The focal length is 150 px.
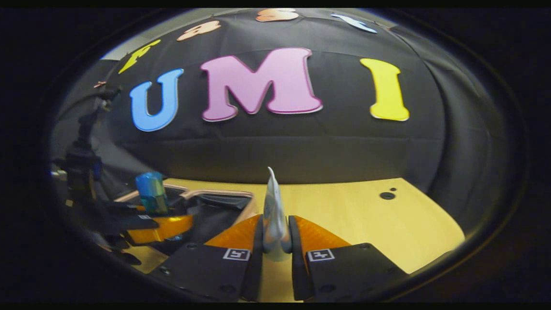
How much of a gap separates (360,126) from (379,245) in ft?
1.26

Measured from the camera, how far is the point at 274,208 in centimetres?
11.5

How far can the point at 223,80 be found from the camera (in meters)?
0.38

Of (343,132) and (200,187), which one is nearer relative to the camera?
(343,132)

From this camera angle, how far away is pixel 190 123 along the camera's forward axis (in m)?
0.45

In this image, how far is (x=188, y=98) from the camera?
1.354 ft

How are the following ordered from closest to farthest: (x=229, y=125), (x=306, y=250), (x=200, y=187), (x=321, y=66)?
(x=306, y=250), (x=321, y=66), (x=229, y=125), (x=200, y=187)

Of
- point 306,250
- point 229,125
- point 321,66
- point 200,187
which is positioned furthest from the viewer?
point 200,187

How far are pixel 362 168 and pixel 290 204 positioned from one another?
301mm

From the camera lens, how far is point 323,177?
49.2 centimetres

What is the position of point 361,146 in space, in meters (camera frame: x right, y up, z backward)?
(0.285, 0.038, -0.422)

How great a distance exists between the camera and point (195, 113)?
43.5 centimetres

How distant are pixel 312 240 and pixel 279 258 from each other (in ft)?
0.11

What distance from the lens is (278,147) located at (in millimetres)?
462

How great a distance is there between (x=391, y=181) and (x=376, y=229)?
0.32m

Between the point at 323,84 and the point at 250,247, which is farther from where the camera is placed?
the point at 323,84

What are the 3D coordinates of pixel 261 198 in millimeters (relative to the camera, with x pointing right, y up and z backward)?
(-46, -158, -451)

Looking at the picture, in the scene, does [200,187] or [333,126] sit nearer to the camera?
[333,126]

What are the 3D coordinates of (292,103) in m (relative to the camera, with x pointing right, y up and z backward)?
(0.047, 0.169, -0.394)

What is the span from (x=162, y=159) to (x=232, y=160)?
0.41 meters

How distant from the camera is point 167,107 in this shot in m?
0.43

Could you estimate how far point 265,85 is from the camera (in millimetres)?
378

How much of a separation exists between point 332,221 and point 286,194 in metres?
0.20
